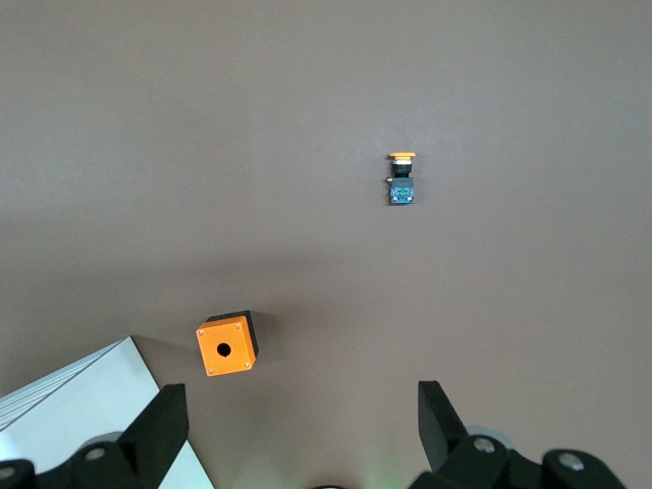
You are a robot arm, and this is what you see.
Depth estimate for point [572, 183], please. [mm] 616mm
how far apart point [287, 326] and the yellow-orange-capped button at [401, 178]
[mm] 303mm
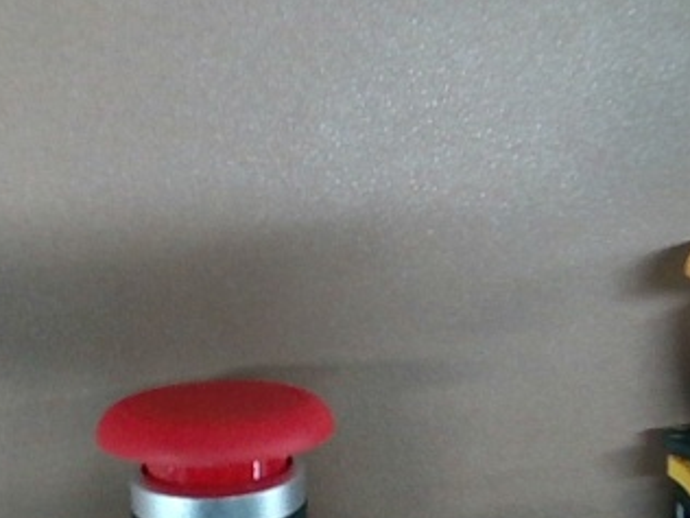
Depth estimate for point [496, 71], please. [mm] 159mm
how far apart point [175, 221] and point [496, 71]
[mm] 65mm
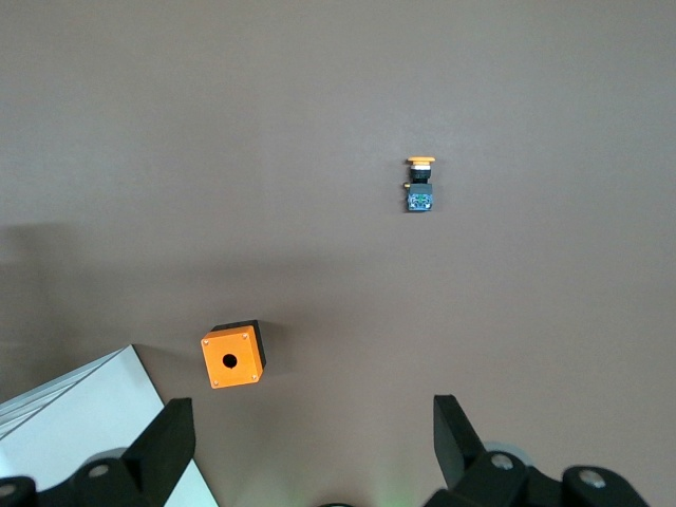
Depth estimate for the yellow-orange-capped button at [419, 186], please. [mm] 585mm
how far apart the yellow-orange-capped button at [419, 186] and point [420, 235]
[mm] 78mm
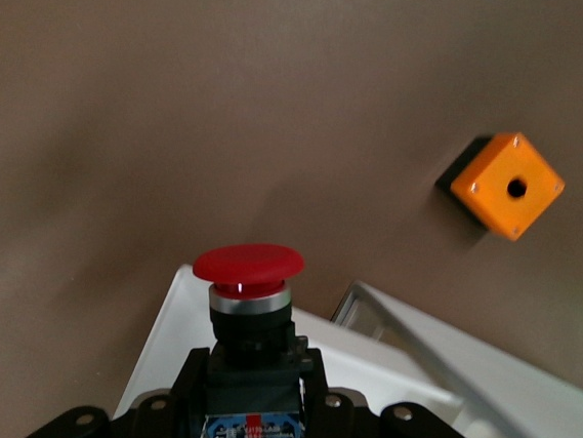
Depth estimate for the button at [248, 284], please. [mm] 135mm
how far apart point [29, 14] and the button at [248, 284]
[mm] 373mm
